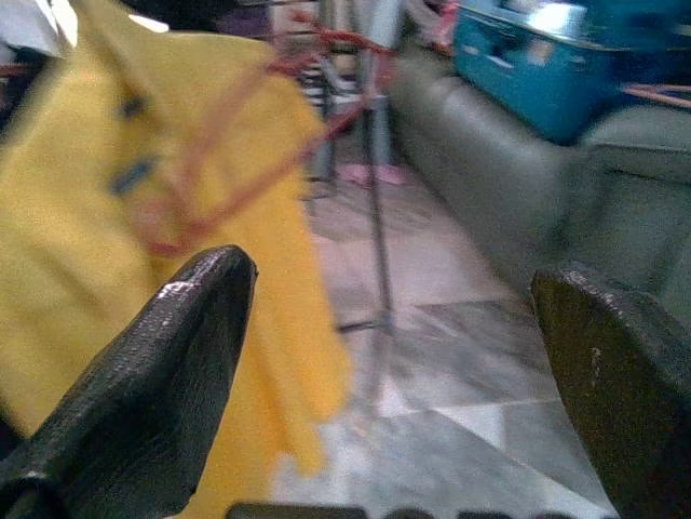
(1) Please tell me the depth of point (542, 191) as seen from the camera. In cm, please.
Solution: I'd estimate 85.0 centimeters.
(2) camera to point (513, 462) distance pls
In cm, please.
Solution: 83.6 centimeters, roughly.
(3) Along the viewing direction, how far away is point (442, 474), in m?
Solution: I'd estimate 0.824 meters.
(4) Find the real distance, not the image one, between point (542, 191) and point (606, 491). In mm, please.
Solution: 859 millimeters or so.
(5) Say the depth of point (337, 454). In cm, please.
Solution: Around 85.4 centimeters.
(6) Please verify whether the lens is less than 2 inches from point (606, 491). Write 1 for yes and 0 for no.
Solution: 0
